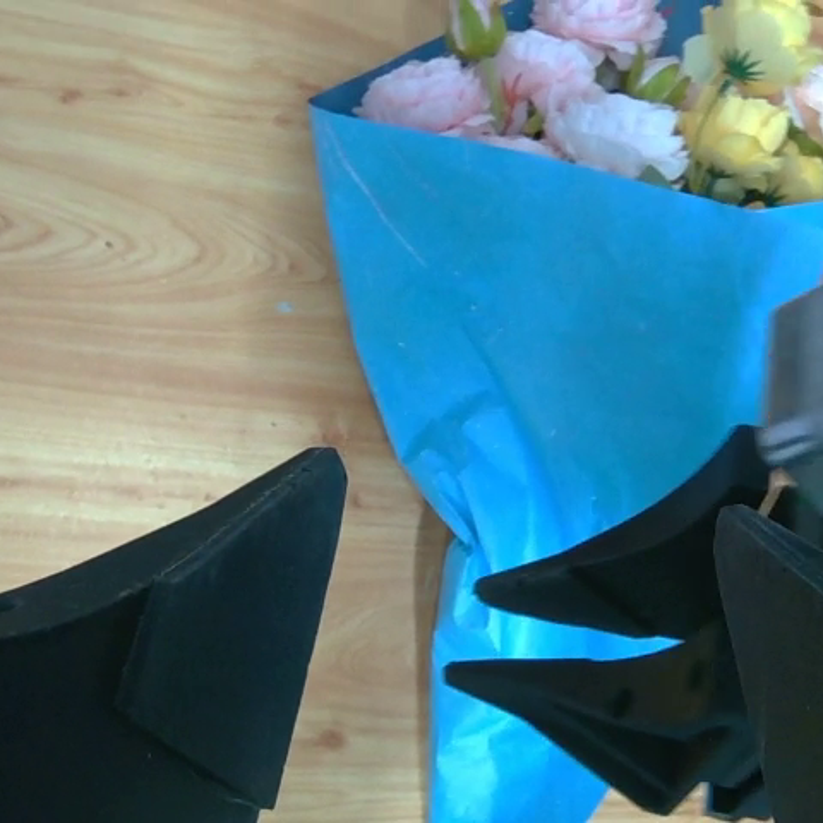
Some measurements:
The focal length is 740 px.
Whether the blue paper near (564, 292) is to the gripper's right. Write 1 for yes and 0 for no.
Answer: 1
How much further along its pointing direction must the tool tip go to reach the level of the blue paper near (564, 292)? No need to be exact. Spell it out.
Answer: nineteen centimetres
